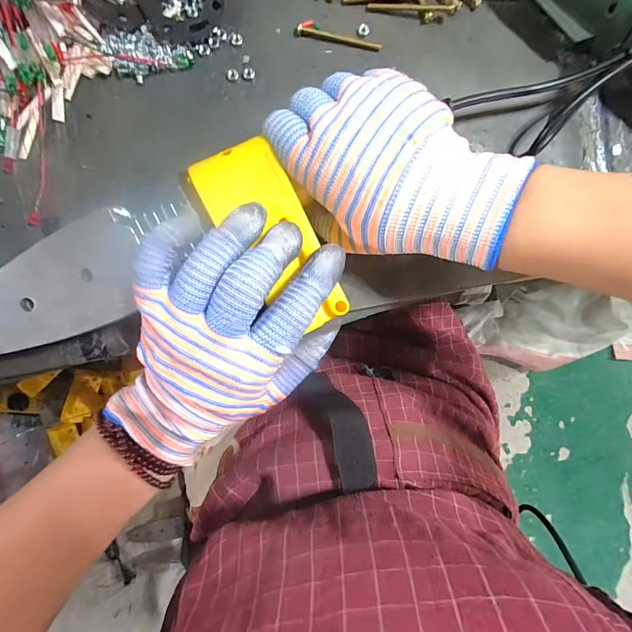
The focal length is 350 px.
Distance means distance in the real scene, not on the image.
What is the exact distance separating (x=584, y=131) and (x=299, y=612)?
35.2cm

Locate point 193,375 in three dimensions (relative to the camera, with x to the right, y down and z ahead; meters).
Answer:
(-0.063, 0.031, 0.182)

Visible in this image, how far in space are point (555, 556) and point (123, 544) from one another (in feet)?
4.189

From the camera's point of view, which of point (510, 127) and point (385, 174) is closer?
point (385, 174)

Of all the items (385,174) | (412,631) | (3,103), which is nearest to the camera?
(412,631)

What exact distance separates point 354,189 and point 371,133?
2.7 centimetres

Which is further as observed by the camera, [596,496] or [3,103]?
[596,496]

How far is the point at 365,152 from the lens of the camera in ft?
0.575

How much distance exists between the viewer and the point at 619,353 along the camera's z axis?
3.498ft

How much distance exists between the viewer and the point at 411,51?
0.245 metres

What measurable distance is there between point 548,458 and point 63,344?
1306 millimetres

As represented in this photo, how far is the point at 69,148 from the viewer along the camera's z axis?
0.229 m

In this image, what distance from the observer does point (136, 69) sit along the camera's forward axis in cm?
22.8

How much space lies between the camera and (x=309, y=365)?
0.709 ft

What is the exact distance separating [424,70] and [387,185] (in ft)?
0.425

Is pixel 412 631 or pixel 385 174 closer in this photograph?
pixel 412 631

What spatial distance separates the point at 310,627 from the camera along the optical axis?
15.1 centimetres

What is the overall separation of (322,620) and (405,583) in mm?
39

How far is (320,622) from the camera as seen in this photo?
15.1 centimetres

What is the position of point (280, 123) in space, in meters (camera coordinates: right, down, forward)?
(-0.019, -0.101, 0.186)

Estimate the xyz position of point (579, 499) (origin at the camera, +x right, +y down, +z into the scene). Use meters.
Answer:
(0.830, 0.578, 1.115)

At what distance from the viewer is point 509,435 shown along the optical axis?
1090 millimetres

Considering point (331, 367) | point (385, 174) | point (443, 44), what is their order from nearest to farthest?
point (385, 174)
point (443, 44)
point (331, 367)
